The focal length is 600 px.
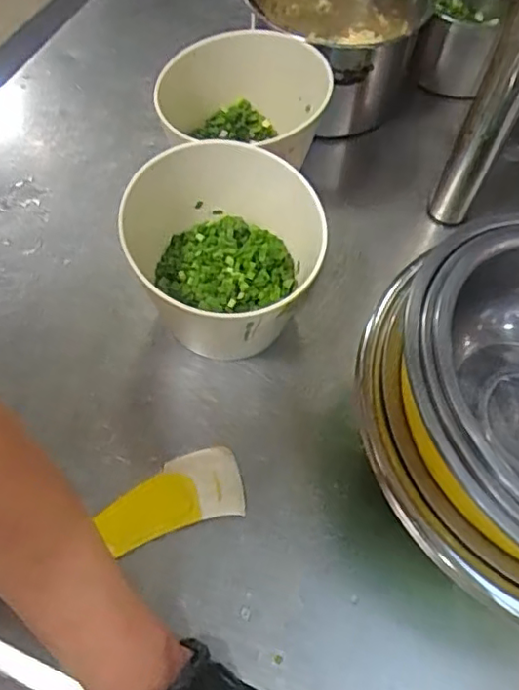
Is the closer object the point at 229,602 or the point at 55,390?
the point at 229,602

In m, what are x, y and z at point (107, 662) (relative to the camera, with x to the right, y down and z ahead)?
(-0.082, 0.172, 0.333)

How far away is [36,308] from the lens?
1.647 ft

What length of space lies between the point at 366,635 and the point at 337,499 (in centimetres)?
8.9

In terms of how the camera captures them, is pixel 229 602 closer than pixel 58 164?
Yes

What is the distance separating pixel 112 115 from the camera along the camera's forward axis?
0.595m

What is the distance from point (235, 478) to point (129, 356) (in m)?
0.131

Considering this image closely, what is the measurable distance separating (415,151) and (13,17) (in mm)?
1736

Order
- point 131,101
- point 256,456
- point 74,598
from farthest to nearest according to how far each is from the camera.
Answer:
point 131,101, point 256,456, point 74,598

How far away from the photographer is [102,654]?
33.0 cm

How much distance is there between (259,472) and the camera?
0.446 metres

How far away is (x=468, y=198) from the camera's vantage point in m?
0.525

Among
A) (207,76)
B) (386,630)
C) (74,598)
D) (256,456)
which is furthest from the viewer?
(207,76)

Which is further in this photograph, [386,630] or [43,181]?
[43,181]

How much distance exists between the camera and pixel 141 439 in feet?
1.474

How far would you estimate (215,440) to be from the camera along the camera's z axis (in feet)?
1.489

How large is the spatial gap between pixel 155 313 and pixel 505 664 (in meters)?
0.351

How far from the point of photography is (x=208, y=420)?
462 millimetres

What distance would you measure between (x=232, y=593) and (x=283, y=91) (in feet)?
1.343

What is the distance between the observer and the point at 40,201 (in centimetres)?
54.7

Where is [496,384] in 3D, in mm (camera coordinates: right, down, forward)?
(166, 28, 423)

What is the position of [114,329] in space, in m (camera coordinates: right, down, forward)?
(-0.119, -0.012, 0.493)

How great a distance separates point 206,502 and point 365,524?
0.372 feet
